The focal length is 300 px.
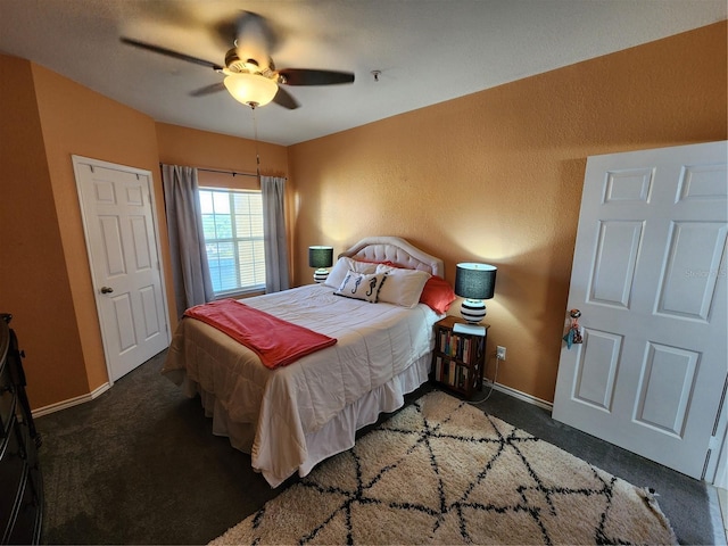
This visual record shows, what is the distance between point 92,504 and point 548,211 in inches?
135

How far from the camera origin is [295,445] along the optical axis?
1.60 metres

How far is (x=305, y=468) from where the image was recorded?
164 cm

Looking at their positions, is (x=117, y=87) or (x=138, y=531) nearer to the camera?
(x=138, y=531)

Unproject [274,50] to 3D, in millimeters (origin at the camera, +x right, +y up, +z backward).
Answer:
(-580, 1443, -1939)

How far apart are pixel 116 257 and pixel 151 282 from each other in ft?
1.72

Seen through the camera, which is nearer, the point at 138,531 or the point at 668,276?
the point at 138,531

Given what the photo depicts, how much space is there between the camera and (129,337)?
9.77ft

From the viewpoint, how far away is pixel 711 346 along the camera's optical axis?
169 centimetres

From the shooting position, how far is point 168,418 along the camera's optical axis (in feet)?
7.56

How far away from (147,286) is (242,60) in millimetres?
2563

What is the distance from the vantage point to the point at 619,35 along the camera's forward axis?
1.78 metres

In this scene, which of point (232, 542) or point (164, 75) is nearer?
point (232, 542)

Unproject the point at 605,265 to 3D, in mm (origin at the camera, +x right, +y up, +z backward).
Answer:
(1608, 49, -1987)

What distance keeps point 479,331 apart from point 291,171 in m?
3.51

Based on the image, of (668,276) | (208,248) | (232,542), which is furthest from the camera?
(208,248)

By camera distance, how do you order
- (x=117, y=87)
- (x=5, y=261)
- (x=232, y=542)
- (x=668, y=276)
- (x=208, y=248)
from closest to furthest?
(x=232, y=542) → (x=668, y=276) → (x=5, y=261) → (x=117, y=87) → (x=208, y=248)

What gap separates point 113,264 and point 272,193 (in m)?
2.11

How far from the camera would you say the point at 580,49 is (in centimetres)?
192

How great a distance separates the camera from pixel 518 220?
2455 millimetres

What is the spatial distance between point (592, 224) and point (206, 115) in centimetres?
367

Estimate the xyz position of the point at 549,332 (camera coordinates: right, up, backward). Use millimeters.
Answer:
(1489, -478, -2393)

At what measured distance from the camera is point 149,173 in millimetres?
3207
